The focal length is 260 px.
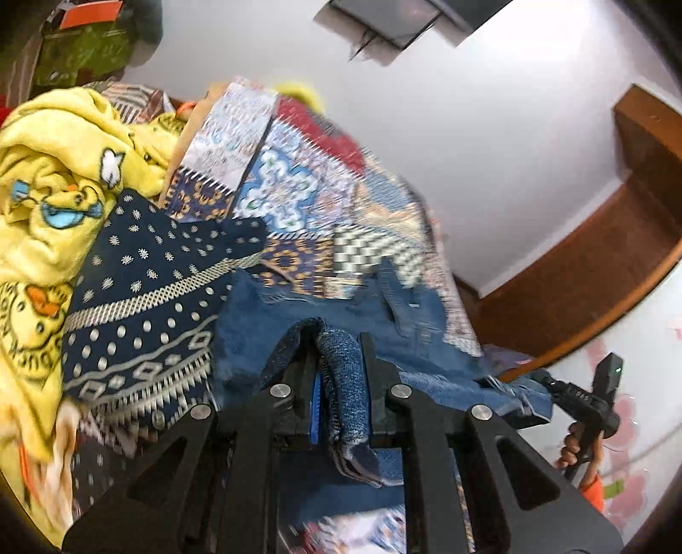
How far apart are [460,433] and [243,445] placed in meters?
0.061

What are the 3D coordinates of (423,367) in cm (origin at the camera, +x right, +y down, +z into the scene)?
(10.4, 11.8, 31.1)

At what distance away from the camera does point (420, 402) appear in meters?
0.071

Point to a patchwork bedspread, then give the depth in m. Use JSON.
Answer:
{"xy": [298, 200], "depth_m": 0.433}

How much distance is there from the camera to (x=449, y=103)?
103.1 centimetres

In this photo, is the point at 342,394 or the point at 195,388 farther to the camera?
the point at 195,388

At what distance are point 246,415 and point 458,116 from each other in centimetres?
147.4

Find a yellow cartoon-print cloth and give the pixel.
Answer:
(51, 204)

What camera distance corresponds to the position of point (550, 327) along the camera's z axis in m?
1.485

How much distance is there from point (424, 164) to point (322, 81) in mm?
710

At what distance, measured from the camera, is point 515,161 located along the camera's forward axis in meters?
1.240

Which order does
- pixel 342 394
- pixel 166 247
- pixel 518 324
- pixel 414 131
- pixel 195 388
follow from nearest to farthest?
pixel 342 394
pixel 195 388
pixel 166 247
pixel 414 131
pixel 518 324

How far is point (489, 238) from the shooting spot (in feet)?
5.732

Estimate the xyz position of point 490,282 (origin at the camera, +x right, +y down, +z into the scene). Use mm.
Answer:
(1373, 64, 2142)

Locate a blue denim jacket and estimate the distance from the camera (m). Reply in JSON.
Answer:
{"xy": [418, 315], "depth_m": 0.344}

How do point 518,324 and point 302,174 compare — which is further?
point 518,324

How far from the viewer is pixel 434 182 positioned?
1412 mm

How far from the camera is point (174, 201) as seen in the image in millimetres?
297

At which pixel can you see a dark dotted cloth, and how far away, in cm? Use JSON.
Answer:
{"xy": [144, 298], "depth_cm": 19.1}

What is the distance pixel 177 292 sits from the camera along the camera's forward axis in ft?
0.727

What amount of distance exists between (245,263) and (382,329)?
189 millimetres
